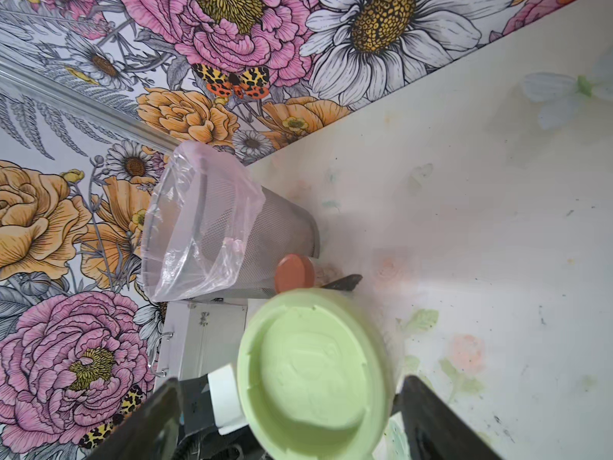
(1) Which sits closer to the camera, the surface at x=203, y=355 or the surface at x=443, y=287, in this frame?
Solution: surface at x=443, y=287
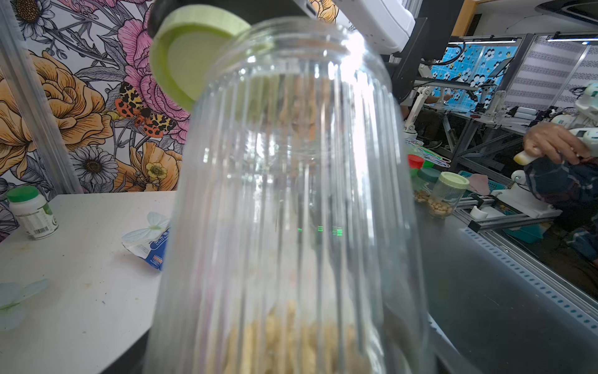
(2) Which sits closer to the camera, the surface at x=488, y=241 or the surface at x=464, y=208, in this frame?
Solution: surface at x=488, y=241
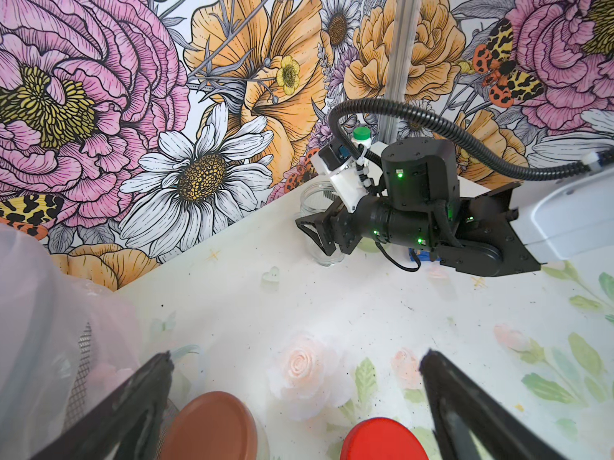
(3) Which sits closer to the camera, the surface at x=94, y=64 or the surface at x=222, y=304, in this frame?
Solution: surface at x=94, y=64
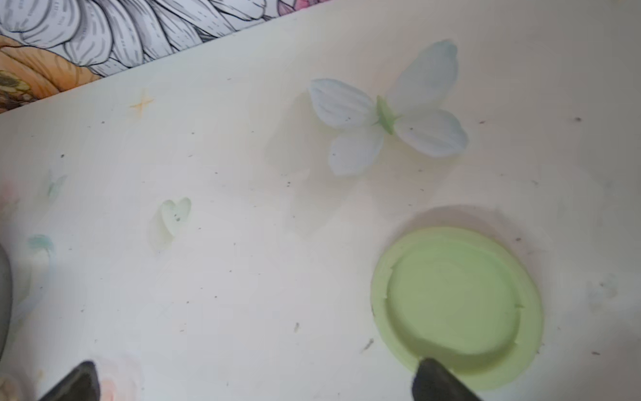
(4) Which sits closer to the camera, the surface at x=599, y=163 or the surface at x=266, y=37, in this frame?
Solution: surface at x=599, y=163
